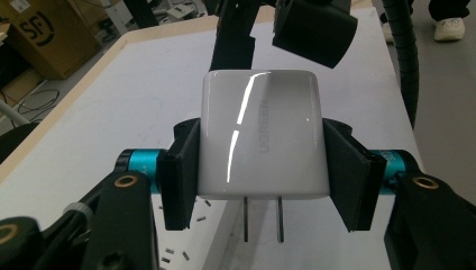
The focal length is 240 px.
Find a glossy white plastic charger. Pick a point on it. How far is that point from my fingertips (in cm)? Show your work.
Where the fingertips would meet: at (258, 151), depth: about 11.4 cm
Glossy white plastic charger: at (263, 162), depth: about 7.9 cm
Forward = object depth - fingertip depth = 7.9 - 11.4 = -3.5 cm
Right of the fingertips: about -0.2 cm
Down from the fingertips: about 0.1 cm
Straight-line distance = sqrt(forward^2 + right^2 + down^2) = sqrt((-3.5)^2 + (-0.2)^2 + 0.1^2) = 3.5 cm
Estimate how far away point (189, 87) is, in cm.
37.0
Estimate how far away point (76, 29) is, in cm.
235.2
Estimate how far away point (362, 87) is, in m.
0.277
